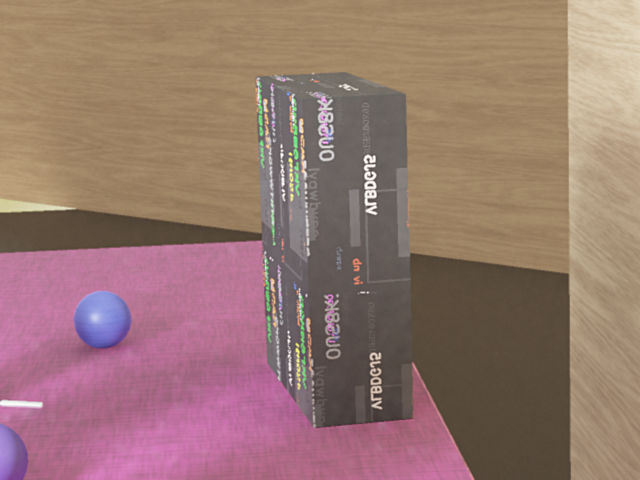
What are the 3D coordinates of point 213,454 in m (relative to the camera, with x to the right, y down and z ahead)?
(-0.059, 0.118, 0.935)

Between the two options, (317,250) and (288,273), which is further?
(288,273)

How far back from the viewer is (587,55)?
147.9cm

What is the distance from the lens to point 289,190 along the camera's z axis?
3.269ft

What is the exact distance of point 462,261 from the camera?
4.426 metres

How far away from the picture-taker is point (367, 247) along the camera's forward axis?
96.3cm

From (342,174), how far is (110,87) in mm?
4372

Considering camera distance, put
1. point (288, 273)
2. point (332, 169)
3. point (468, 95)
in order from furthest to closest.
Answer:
point (468, 95) → point (288, 273) → point (332, 169)

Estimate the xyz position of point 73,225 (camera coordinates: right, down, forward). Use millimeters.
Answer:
(-749, -44, 5154)

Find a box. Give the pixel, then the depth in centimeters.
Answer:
(336, 245), 95.9 centimeters

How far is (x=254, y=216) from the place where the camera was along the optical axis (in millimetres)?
4931

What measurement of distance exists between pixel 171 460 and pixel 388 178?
0.199 metres

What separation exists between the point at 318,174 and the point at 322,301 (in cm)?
7.3

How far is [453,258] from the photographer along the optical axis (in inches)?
175.94

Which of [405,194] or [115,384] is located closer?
[405,194]

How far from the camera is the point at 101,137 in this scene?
5318mm

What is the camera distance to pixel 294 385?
40.40 inches

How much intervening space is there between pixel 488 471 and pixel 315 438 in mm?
1841
